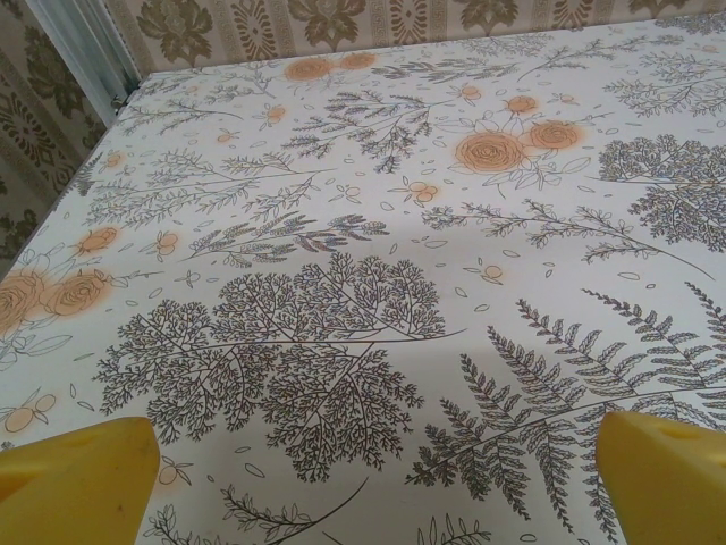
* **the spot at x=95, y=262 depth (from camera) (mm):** 243
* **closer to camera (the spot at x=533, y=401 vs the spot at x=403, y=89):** spot at x=533, y=401
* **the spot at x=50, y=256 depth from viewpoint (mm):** 252
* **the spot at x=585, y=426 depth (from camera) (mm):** 158
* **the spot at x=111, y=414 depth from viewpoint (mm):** 183
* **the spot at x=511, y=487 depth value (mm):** 148
